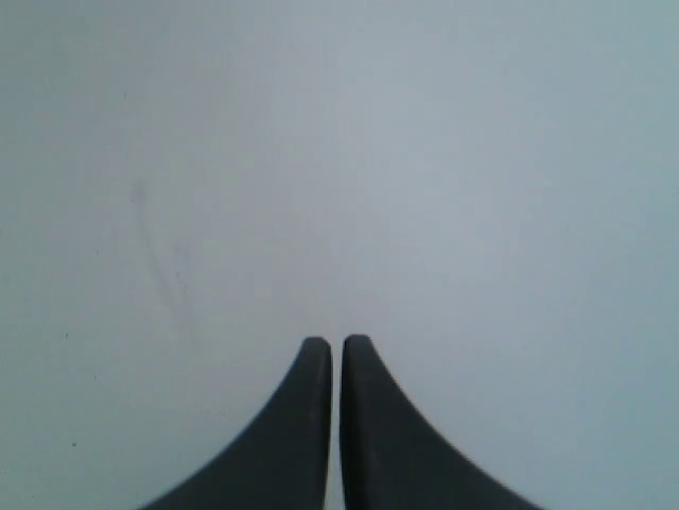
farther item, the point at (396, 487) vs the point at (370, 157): The point at (370, 157)
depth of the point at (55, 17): 272 mm
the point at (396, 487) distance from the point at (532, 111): 260 mm
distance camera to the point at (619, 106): 288 mm
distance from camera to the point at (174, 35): 274 mm
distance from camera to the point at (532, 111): 284 mm
